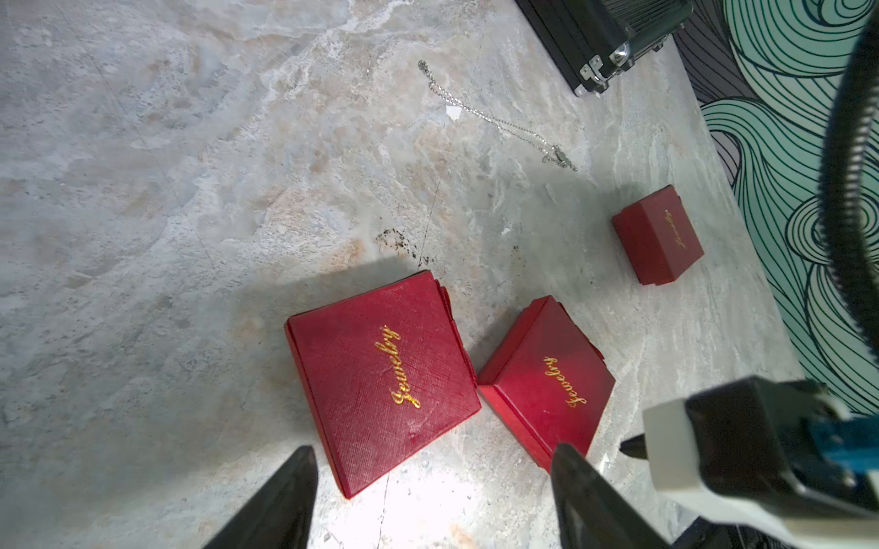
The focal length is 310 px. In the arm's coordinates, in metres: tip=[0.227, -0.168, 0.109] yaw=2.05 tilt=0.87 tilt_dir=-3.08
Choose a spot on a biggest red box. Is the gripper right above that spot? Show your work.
Biggest red box: at (381, 380)
Where the gripper would land: (374, 426)
Gap right in the image ≈ 0.002 m
Gap up in the image ≈ 0.021 m
Image right, in the arm's axes = (cos(yaw), sin(yaw)) = (cos(2.05), sin(2.05)) = (-0.461, 0.887)
Image up, in the arm's axes = (-sin(yaw), cos(yaw)) = (-0.887, -0.461)
Move = gap right × image right + gap up × image up = 0.002 × (-0.461, 0.887) + 0.021 × (-0.887, -0.461) = (-0.020, -0.008) m
New position = tip + move = (0.227, -0.168) + (-0.020, -0.008) = (0.207, -0.176) m
Distance to move = √((-0.020)² + (-0.008)²) = 0.022 m
Lined up (within 0.02 m)? 0.022 ≥ 0.02, so no
